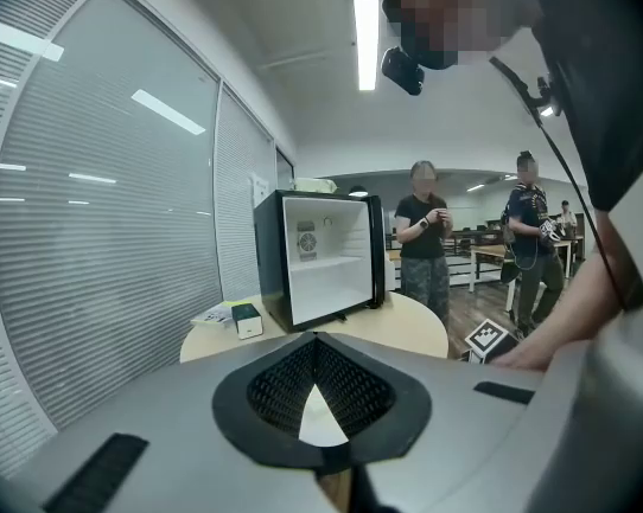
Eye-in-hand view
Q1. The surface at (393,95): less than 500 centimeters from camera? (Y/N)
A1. Y

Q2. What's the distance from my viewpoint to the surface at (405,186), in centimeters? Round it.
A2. 303 centimeters

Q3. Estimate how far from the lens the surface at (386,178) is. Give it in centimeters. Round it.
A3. 299 centimeters

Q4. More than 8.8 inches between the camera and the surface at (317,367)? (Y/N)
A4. N

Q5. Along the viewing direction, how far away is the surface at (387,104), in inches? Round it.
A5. 99 inches

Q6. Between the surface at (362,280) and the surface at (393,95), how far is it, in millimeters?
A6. 3417 millimeters

